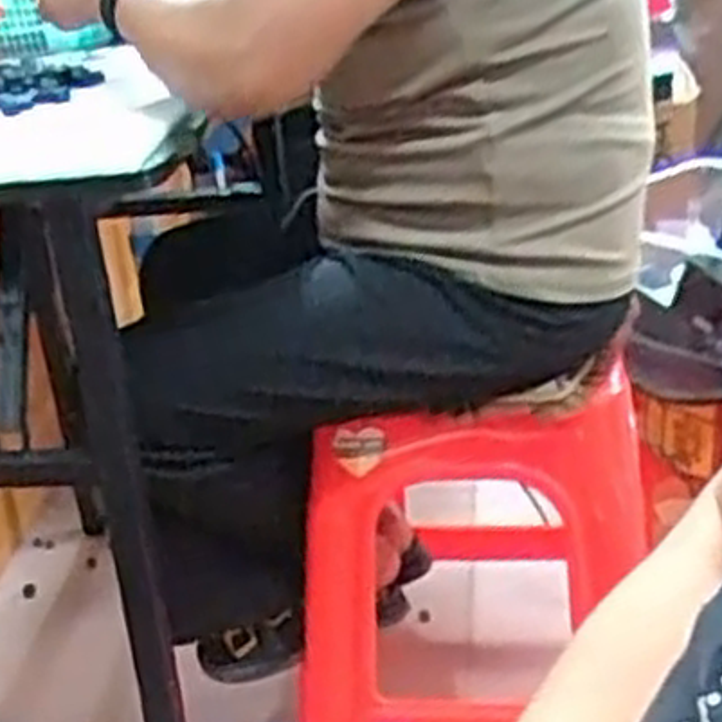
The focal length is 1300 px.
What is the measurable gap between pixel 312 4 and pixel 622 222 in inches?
13.88

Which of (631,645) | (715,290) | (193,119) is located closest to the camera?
(631,645)

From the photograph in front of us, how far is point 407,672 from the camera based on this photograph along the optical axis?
1.676 meters

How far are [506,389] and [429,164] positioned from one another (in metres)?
0.220

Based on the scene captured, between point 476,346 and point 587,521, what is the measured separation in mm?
250

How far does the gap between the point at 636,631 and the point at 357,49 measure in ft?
2.959

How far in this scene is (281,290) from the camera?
1.240m

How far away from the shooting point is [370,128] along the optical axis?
1.258 metres

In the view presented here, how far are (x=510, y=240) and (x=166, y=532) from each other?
0.429m

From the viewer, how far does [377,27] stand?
1202 millimetres

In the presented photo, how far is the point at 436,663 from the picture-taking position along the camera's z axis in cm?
169.9

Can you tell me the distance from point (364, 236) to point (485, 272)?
0.122m

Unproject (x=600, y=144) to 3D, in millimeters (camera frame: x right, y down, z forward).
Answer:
(222, -199, 1263)

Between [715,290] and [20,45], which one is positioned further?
[715,290]

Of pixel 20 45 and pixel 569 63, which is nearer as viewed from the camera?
pixel 569 63

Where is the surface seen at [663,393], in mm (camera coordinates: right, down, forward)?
(394, 45, 1739)

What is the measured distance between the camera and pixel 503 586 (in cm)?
175.7

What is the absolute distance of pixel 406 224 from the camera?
1.239 m

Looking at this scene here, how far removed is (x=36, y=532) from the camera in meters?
2.095

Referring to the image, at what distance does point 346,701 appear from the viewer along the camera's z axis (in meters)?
1.287

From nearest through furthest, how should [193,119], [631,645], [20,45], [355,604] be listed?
[631,645] → [193,119] → [355,604] → [20,45]

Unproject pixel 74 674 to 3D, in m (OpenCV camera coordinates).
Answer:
(-0.375, 0.410, 1.657)
